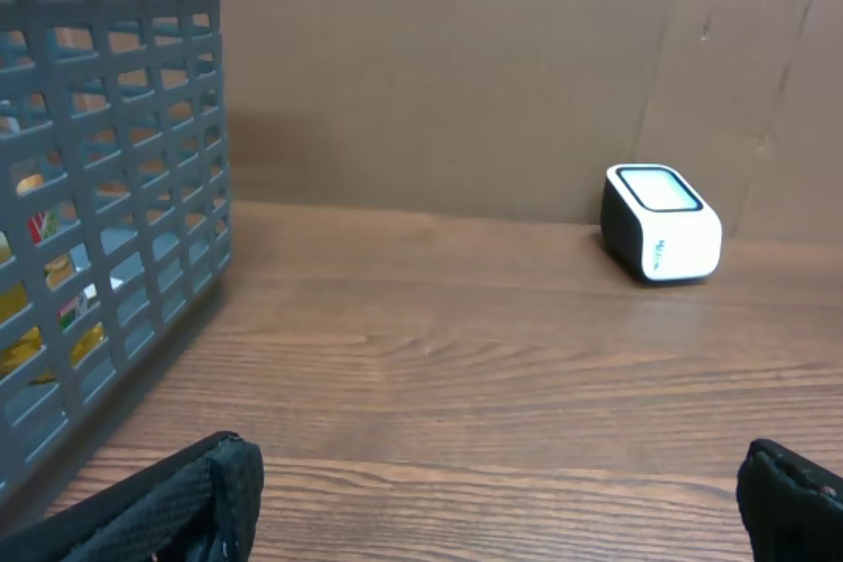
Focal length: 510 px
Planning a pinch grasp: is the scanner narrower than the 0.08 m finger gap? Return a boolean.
false
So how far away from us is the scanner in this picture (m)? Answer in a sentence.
I'd say 0.480 m.
